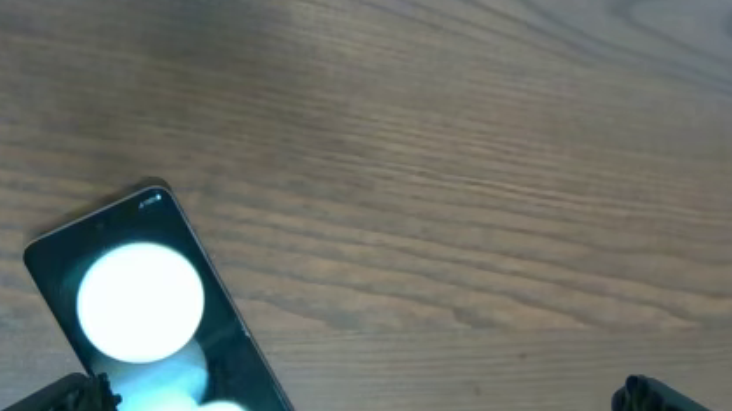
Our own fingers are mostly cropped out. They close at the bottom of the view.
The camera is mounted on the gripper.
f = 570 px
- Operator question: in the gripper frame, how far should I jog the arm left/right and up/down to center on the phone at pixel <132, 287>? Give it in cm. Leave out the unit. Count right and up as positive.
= (-10.7, -7.7)
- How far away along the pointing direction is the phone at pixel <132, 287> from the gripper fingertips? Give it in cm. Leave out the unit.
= 15.0
